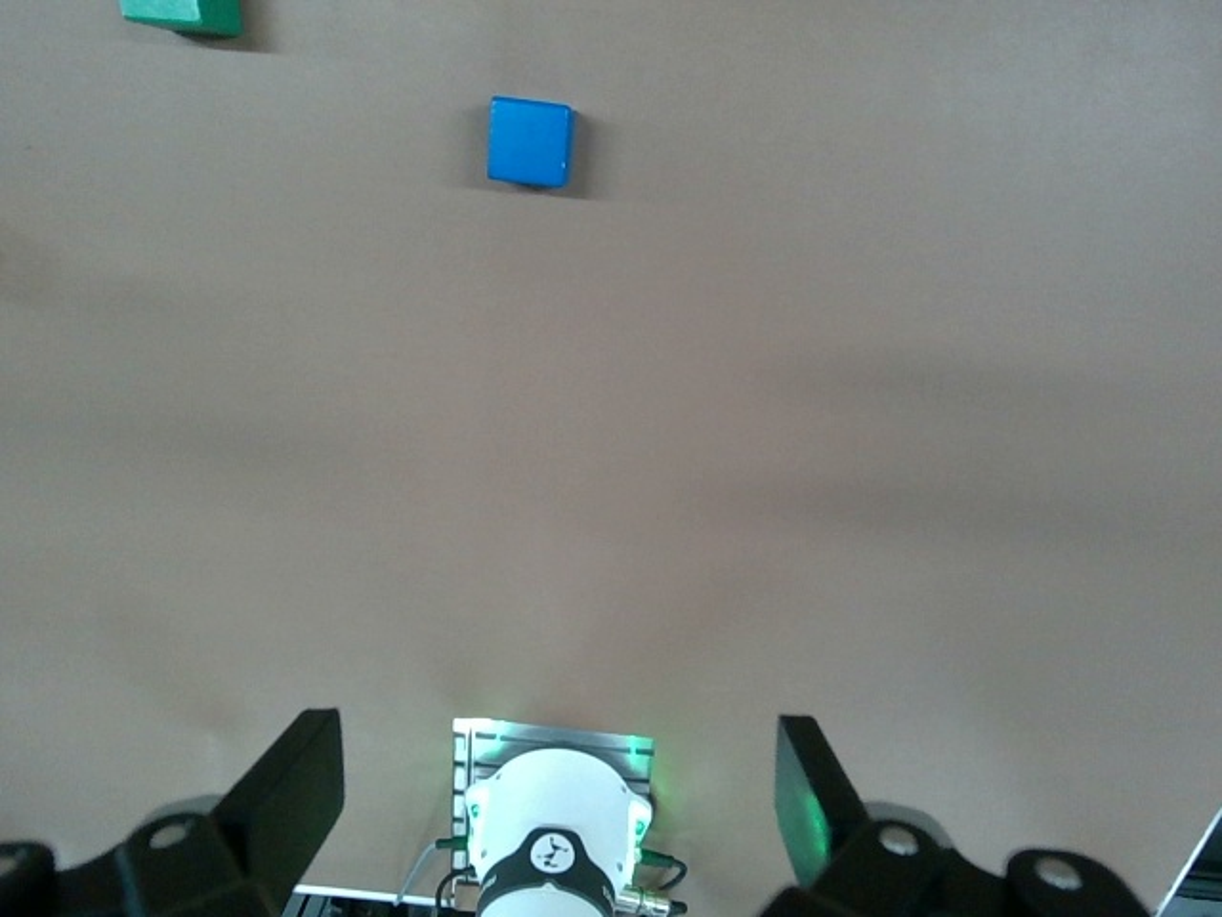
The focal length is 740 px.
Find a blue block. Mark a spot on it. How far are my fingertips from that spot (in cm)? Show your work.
Where the fingertips would meet: at (567, 730), depth ~ 16.4 cm
Blue block: at (527, 132), depth ~ 47.0 cm
Ahead = object depth - fingertip depth = 47.0 - 16.4 = 30.6 cm
Right of the fingertips ~ -4.5 cm
Down from the fingertips ~ -27.0 cm
Total distance = sqrt(ahead**2 + right**2 + down**2) = sqrt(30.6**2 + (-4.5)**2 + (-27.0)**2) = 41.1 cm
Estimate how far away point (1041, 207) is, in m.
0.521
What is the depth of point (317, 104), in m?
0.508
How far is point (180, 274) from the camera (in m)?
0.556
